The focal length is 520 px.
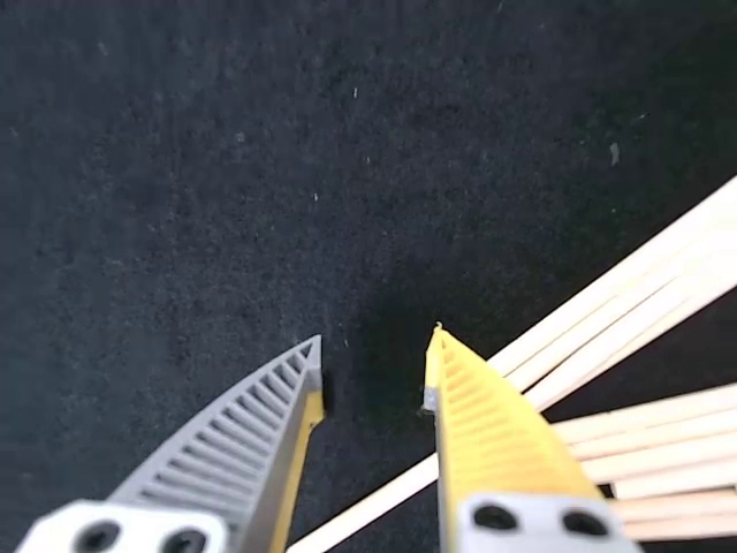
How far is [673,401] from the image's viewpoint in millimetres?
132

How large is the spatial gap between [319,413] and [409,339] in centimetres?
3.3

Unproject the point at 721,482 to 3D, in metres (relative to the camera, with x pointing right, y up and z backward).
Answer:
(0.091, -0.053, -0.129)

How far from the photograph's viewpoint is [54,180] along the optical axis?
5.51 inches

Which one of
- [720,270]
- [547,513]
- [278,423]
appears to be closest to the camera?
[547,513]

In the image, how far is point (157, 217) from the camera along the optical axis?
139 millimetres

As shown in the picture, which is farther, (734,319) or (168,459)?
(734,319)

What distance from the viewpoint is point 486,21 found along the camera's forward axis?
128 millimetres

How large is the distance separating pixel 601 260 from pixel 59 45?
0.150 meters

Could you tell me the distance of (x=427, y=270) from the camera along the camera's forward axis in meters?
0.135

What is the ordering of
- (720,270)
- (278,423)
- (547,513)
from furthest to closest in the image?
(720,270) > (278,423) > (547,513)

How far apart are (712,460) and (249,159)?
0.139 m

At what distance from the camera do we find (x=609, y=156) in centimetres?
12.9

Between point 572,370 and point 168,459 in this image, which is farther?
point 572,370

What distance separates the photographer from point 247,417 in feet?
0.318

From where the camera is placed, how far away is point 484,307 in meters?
0.135

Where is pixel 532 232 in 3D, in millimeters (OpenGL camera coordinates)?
(45, 9, -132)

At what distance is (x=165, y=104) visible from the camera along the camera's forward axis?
136 millimetres

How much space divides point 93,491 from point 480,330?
0.116 meters

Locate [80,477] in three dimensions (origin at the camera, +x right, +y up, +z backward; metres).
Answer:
(-0.077, -0.058, -0.147)

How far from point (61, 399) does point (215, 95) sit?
0.305 ft

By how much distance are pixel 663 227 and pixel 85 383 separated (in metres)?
0.157

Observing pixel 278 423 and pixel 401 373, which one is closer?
pixel 278 423
